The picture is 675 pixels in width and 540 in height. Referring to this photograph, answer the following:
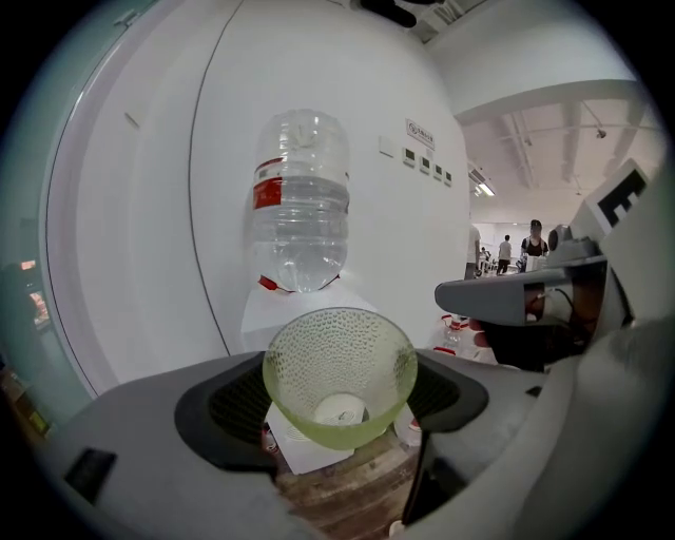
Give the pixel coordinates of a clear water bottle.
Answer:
[300,200]

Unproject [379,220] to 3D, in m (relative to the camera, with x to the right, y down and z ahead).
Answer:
(0.183, -0.225, 0.691)

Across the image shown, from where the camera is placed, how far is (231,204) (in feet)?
1.392

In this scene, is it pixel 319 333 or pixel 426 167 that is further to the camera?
pixel 426 167

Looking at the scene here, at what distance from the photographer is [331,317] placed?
0.104 m

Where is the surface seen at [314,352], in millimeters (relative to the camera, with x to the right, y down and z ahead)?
(-16, 56, 99)

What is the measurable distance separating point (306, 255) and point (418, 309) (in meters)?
0.857

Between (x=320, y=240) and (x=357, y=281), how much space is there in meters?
0.389

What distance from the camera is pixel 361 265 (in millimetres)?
682

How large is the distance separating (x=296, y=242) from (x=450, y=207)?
114.2cm

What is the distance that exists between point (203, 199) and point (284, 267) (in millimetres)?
377

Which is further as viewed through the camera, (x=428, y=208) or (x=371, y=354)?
(x=428, y=208)

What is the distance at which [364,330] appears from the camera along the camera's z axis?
0.333ft

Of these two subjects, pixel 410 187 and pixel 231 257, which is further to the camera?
pixel 410 187

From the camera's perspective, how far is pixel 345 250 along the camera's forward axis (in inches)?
16.02

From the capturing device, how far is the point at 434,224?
34.36 inches

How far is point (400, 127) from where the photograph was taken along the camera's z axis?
2.170ft

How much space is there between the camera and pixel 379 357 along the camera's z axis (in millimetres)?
97
